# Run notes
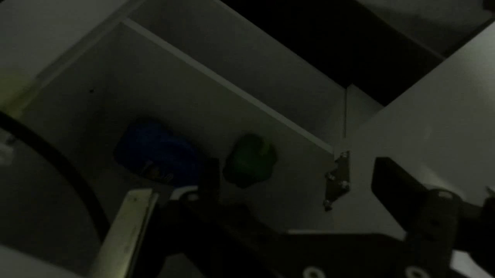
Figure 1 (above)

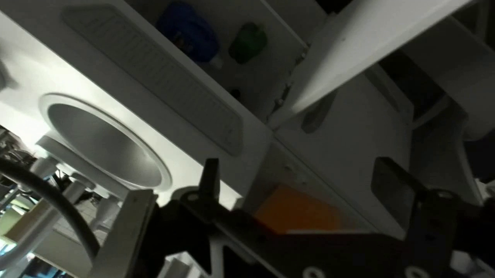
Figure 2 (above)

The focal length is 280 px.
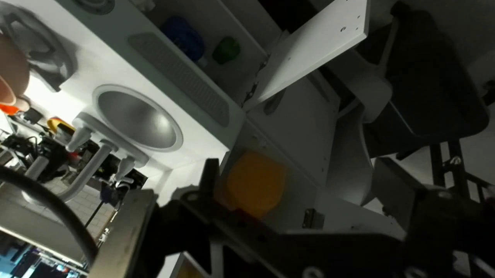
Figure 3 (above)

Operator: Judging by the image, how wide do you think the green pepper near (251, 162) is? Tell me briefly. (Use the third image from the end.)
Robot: 4.8 cm or so.
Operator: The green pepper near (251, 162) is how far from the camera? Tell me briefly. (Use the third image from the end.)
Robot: Looks like 28.5 cm.
